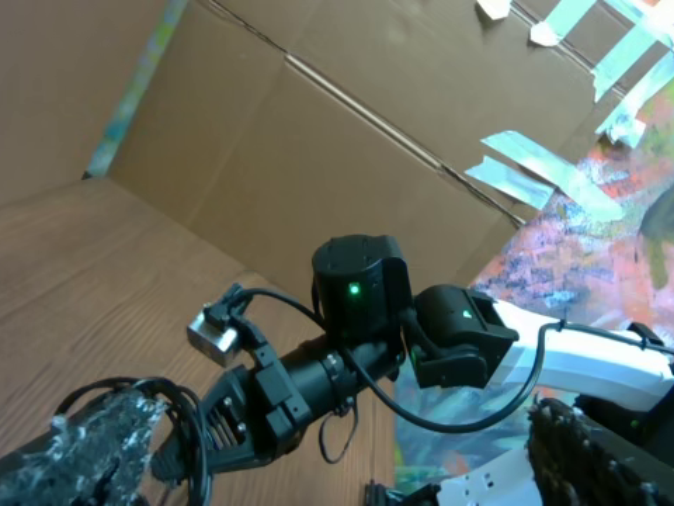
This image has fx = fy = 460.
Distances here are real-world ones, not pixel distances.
What's the straight distance from point [482, 190] over to point [344, 468]? 0.597 metres.
how far away is point [344, 468] from the camera in this shot 0.733 metres.
Is point [381, 163] nearer than 2.3 metres to the camera or not? Return a boolean. True
How far does the camera sit from point [254, 83]? 0.924 metres.
Point [381, 163] from point [254, 83], distance? 0.303 metres.
